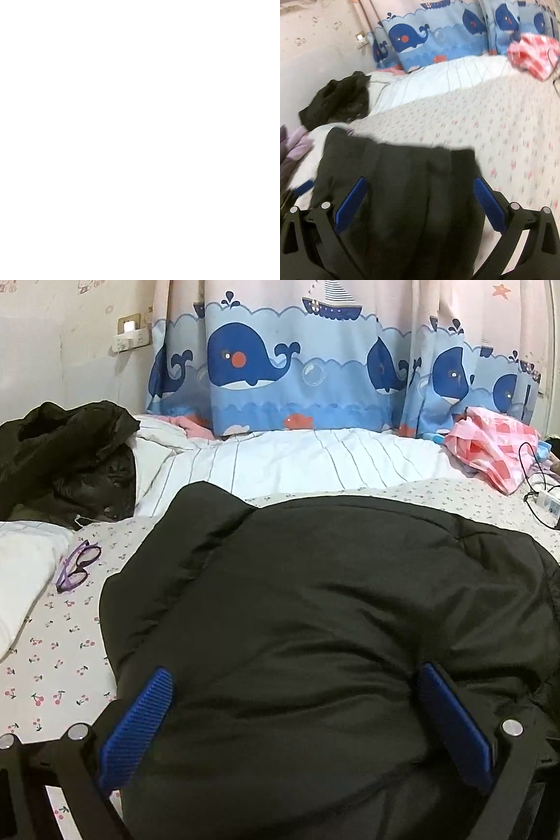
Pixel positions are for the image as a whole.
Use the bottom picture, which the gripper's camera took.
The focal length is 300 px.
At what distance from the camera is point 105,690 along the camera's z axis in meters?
0.231

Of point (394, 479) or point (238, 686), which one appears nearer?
point (238, 686)

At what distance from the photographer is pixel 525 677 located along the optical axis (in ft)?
0.321

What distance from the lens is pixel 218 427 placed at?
2.879 feet

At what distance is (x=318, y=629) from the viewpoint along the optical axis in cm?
11.9

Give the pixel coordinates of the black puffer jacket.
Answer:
(334,627)

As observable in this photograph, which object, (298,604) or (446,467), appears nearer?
(298,604)

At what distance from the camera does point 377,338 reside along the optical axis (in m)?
0.807

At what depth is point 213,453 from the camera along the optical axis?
2.451 feet

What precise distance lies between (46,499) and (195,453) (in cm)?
40.7

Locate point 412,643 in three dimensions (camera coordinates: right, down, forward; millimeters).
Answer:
(58, 36, 119)

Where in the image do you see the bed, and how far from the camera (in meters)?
[343, 462], 0.706 meters

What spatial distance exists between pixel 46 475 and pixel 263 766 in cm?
62.8

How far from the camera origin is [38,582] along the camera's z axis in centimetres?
33.5

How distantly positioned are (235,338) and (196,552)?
91.6cm

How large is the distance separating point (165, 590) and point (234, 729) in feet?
0.254

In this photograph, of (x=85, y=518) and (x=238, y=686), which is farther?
(x=85, y=518)

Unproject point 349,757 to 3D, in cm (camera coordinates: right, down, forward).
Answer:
(2.3, 6.7, 8.5)

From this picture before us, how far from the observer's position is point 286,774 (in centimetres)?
8.1
